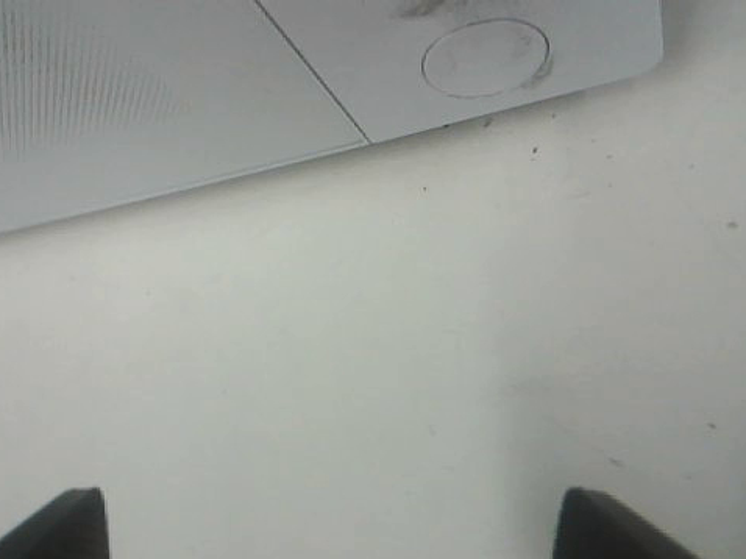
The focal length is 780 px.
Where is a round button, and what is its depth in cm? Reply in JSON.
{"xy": [486, 58], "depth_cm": 22.9}
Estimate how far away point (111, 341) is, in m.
0.319
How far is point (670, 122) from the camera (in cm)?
25.4
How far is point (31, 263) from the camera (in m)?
0.346
